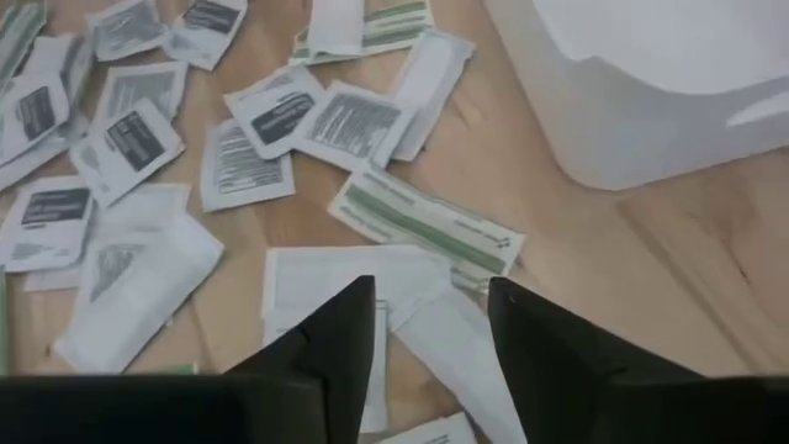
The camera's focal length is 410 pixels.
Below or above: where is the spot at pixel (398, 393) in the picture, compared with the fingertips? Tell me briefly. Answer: In the picture, the spot at pixel (398, 393) is below the fingertips.
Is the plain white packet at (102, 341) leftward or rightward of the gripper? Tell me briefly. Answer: The answer is left.
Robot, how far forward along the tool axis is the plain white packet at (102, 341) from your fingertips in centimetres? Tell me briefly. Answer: 6.0 cm ahead.
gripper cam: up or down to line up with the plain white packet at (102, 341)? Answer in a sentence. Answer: Shift down, then it points at the plain white packet at (102, 341).
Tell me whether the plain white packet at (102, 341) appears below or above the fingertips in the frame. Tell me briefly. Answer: In the frame, the plain white packet at (102, 341) is below the fingertips.
